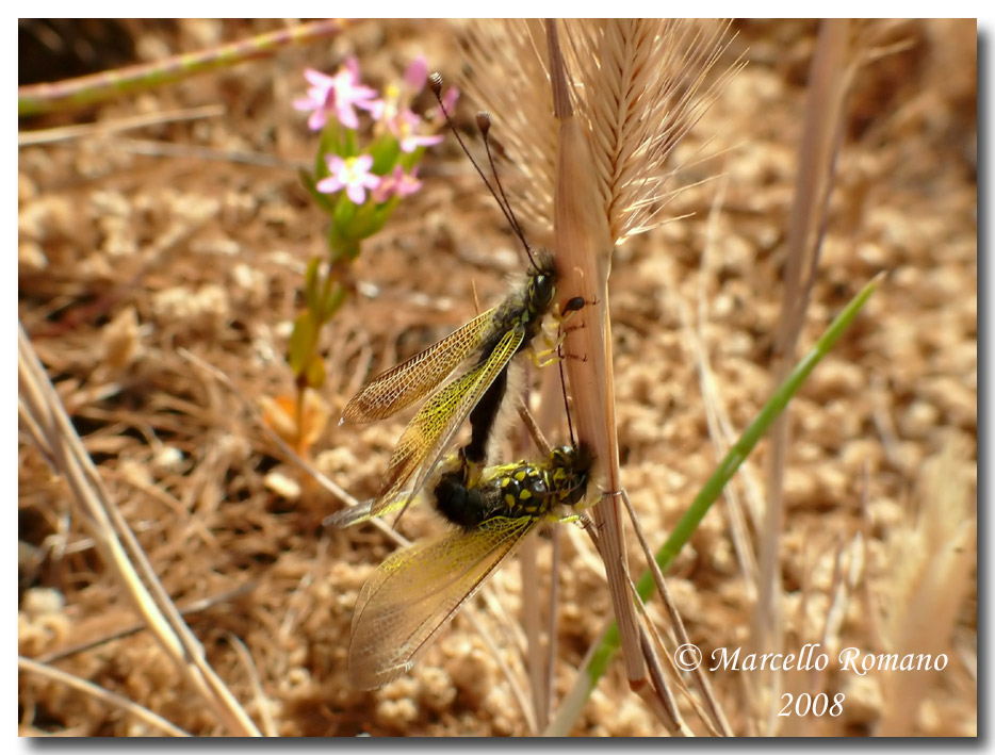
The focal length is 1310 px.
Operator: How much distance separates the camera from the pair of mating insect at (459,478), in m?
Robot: 0.116
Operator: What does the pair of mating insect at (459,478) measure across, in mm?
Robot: 22
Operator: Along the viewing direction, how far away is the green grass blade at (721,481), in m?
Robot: 0.118
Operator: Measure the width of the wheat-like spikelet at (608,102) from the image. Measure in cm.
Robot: 1.9
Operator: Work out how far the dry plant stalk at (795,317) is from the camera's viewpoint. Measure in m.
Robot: 0.138
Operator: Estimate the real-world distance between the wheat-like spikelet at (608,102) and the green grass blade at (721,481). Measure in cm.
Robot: 3.7
